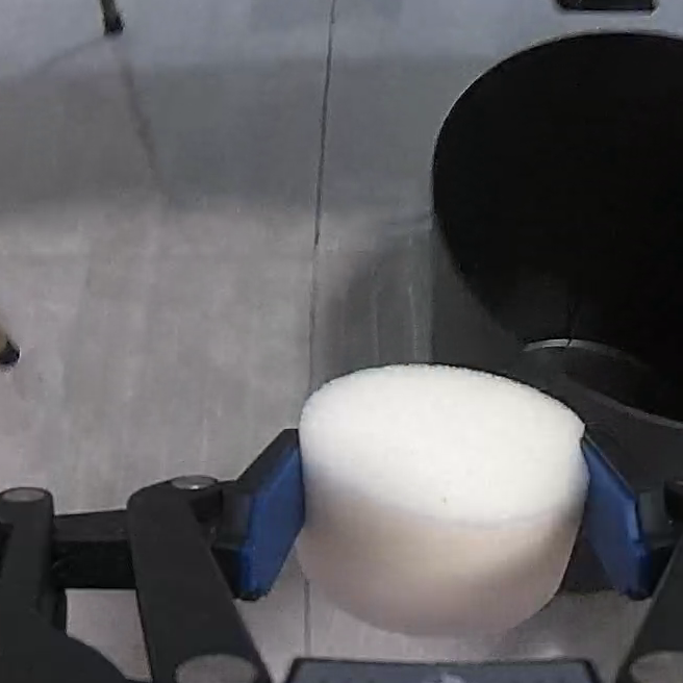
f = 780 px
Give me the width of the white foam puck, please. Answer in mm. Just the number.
47
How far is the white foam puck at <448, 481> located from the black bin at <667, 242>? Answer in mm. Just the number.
389
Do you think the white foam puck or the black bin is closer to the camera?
white foam puck
